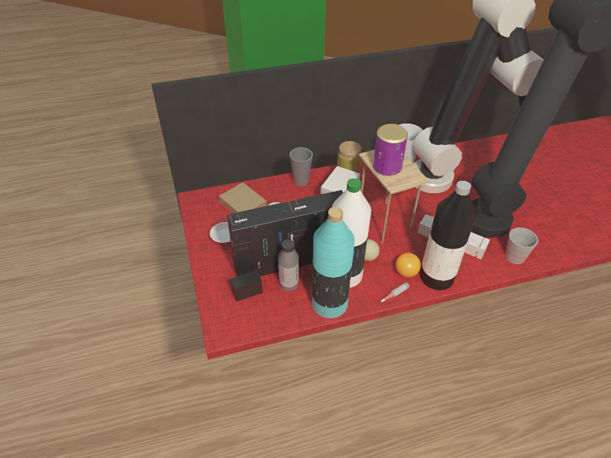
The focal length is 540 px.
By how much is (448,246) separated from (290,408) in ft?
3.642

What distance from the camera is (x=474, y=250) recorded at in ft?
4.609

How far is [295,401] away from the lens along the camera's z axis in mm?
2063

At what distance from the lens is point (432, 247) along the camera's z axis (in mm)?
1260

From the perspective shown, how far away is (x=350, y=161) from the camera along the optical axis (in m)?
1.512

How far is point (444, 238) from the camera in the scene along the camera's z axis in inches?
47.79

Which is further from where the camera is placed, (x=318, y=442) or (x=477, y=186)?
(x=318, y=442)

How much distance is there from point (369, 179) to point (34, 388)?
5.050 ft

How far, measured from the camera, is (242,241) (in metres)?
1.255

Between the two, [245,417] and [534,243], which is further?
[245,417]

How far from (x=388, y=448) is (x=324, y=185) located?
1.053 m

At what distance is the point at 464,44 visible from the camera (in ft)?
5.710

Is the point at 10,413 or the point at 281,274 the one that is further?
the point at 10,413

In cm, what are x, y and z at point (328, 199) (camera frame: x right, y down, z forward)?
(5.6, -7.1, 129.4)

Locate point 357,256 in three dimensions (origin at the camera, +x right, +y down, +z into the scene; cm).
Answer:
(12.3, 6.4, 126.4)

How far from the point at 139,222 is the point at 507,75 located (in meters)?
1.968

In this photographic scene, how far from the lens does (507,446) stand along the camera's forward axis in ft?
6.388
